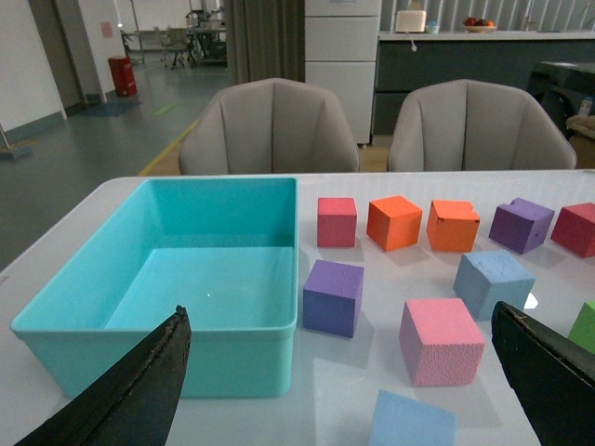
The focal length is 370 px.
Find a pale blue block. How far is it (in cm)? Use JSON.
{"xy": [405, 422], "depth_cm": 27.1}
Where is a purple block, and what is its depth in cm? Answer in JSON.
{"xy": [333, 288], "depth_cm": 40.3}
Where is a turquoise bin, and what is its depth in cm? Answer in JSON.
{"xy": [205, 245], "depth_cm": 58.6}
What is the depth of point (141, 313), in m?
0.458
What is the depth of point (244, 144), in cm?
100.3
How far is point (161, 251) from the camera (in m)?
0.575
